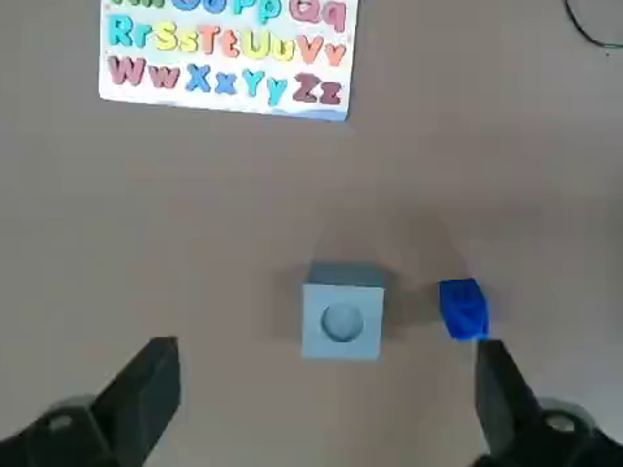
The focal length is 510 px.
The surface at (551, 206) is 0 mm above the table.
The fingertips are 473 mm off the table.
